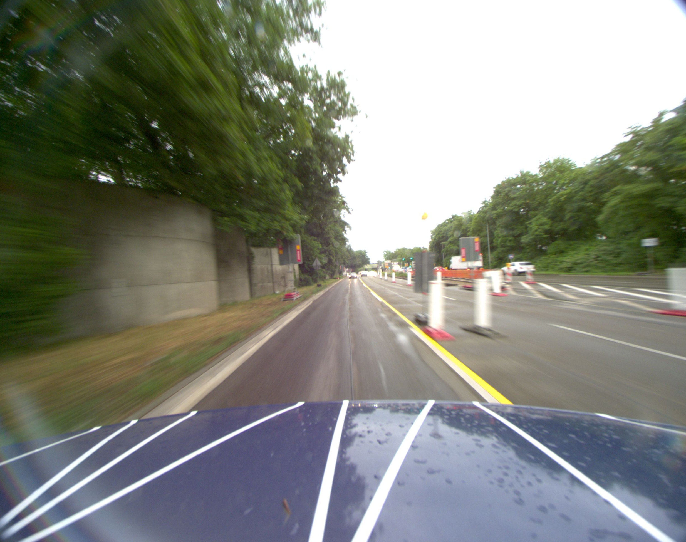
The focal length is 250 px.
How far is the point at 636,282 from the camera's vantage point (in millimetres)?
16486

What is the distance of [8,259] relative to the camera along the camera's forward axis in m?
4.07

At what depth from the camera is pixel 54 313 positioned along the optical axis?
4.61m

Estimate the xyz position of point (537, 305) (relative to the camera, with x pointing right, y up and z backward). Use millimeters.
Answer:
(7835, -1401, -10109)

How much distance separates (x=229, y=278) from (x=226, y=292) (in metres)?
0.74

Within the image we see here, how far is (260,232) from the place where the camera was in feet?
33.4

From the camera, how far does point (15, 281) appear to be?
405 cm

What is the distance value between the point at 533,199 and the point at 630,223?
1397 cm

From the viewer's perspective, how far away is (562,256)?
32938 mm

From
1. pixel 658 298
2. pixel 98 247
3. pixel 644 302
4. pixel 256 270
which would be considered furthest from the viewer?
pixel 256 270

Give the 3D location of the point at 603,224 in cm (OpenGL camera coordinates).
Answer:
(3018, 534, -2910)

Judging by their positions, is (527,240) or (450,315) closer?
(450,315)

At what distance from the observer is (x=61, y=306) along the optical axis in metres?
4.66

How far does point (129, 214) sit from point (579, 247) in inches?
1759

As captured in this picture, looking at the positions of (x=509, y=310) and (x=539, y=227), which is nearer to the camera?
(x=509, y=310)

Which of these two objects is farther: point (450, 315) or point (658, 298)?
point (658, 298)

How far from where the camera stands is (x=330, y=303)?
13540mm

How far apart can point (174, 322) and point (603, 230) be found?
139 feet

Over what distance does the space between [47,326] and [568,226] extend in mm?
45303

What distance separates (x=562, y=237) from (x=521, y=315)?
35571mm

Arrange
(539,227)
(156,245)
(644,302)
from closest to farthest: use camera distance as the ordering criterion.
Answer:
(156,245)
(644,302)
(539,227)

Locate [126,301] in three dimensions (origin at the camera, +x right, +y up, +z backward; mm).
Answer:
(-6295, -881, -7410)

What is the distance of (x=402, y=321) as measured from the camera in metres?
8.16
